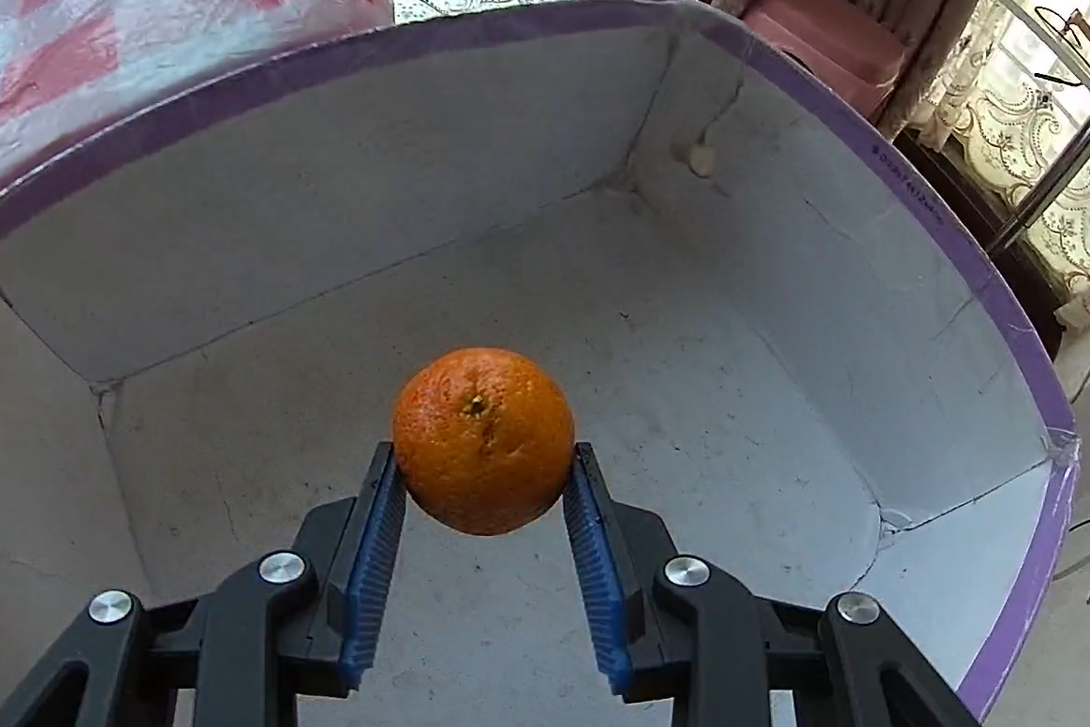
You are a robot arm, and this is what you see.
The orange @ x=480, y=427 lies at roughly 10.1 centimetres from the camera.
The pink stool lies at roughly 75.7 centimetres from the camera.
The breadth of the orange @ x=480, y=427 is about 3.5 centimetres.
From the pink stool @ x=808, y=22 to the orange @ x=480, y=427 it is 99.7 centimetres.
